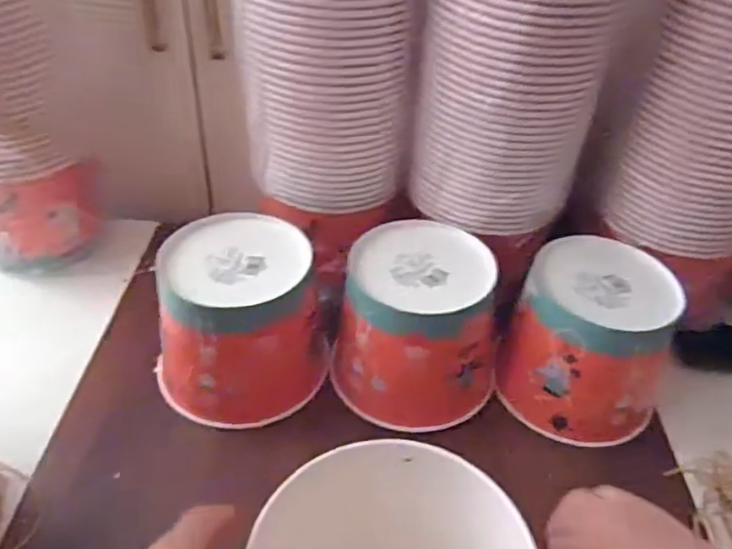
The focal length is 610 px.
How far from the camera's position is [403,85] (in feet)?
1.814

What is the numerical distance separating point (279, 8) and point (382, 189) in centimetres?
19.4

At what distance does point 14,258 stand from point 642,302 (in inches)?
25.95

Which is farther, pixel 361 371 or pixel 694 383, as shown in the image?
pixel 694 383

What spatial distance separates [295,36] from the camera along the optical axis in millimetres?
522

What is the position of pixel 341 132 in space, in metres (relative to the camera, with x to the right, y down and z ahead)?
(-0.023, -0.136, 0.580)

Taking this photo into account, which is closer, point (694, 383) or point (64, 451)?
point (64, 451)

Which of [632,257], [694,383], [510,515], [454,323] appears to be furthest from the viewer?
[694,383]

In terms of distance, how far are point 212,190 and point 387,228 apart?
0.345 m

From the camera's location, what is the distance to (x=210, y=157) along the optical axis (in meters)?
0.805

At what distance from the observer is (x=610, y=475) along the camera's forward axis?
0.580 m

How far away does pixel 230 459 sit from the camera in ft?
1.821

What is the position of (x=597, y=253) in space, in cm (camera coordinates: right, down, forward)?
(22.3, -2.0, 58.0)

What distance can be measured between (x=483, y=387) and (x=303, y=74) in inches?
13.43

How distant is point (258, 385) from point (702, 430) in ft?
1.404

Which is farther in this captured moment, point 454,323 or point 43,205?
point 43,205

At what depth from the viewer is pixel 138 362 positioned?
24.19 inches

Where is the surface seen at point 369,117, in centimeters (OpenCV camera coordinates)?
(0.4, -14.8, 57.2)

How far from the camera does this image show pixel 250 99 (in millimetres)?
560

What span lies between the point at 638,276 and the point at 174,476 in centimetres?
45.0

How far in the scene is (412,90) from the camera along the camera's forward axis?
1.875 ft

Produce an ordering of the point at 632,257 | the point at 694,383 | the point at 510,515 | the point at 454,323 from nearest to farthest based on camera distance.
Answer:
the point at 510,515, the point at 454,323, the point at 632,257, the point at 694,383

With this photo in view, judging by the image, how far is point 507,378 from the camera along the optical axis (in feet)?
1.955
